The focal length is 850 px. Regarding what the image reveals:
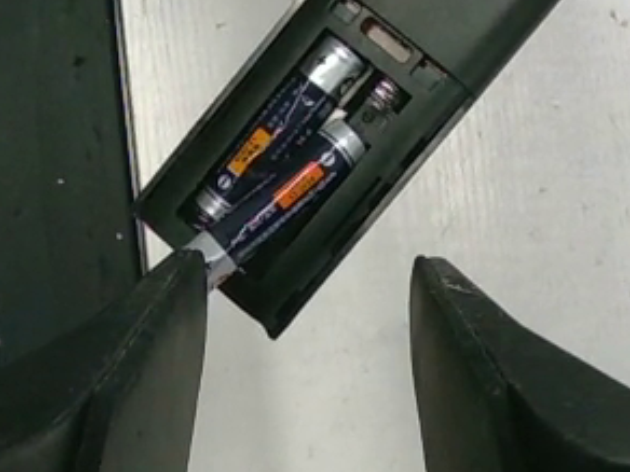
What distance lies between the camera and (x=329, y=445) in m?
0.374

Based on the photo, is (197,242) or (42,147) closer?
(197,242)

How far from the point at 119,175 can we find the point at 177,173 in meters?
0.211

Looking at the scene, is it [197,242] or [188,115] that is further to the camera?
[188,115]

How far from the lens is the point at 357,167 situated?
0.159 metres

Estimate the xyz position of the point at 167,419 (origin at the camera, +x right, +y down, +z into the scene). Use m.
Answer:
(-0.019, 0.024, 0.112)

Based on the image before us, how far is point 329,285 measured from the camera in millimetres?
370

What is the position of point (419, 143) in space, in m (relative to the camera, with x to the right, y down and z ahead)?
(0.020, -0.018, 0.159)

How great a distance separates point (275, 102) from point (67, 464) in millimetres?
102

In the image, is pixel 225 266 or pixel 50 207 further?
pixel 50 207

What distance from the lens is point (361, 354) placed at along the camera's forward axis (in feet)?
1.220

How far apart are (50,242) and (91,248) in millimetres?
18

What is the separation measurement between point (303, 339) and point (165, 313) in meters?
0.262

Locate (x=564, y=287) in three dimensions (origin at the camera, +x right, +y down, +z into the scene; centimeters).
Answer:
(10.8, 2.2, 37.1)

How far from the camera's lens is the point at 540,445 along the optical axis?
0.231 feet

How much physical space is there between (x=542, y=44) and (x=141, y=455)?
1.025 feet

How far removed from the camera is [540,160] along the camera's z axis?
0.368 meters

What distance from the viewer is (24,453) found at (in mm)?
64

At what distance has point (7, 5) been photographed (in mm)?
362

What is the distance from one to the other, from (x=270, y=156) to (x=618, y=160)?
25.1cm

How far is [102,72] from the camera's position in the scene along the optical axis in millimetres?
366
